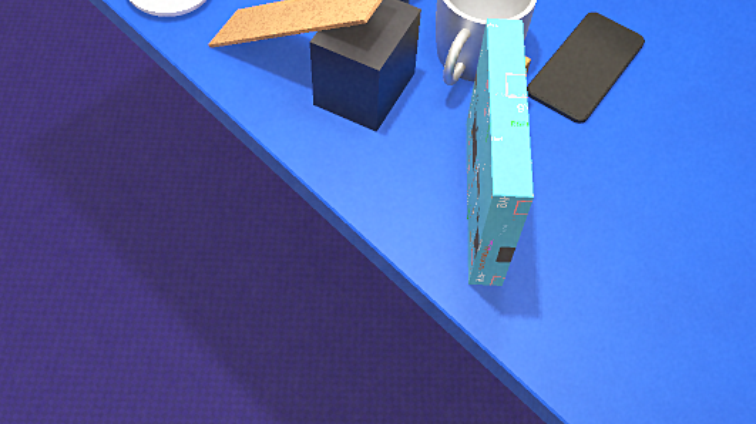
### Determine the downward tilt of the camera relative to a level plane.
57 degrees

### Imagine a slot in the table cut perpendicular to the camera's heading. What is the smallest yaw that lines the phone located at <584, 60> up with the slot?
54 degrees

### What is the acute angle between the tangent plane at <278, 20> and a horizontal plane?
34 degrees

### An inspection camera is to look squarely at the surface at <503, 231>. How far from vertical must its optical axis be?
90 degrees

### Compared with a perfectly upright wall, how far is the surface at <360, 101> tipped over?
0 degrees

